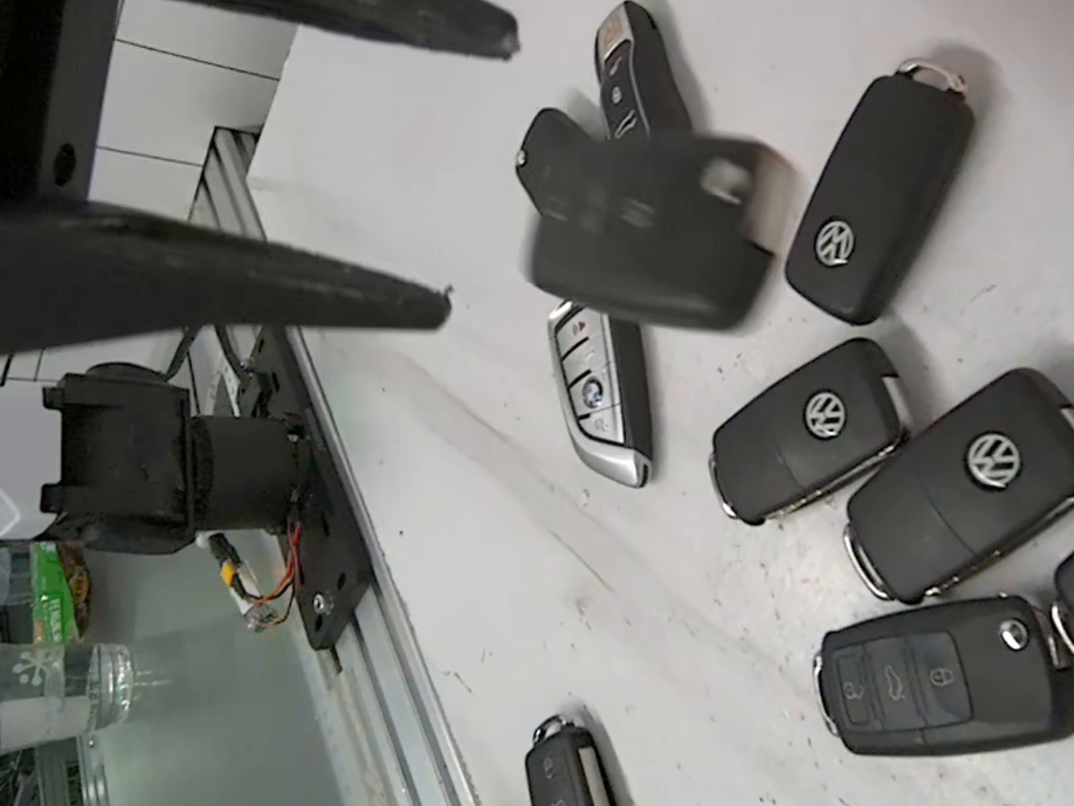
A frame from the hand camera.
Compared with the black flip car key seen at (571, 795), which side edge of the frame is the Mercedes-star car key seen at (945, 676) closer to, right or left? Right.
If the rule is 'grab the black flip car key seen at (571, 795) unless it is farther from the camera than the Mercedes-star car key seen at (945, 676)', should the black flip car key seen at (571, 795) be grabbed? No.
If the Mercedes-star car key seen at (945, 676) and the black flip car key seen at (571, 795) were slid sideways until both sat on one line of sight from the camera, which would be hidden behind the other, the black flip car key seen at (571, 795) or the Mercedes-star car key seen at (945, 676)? The black flip car key.
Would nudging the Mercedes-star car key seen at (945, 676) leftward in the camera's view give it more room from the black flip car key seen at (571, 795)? No.
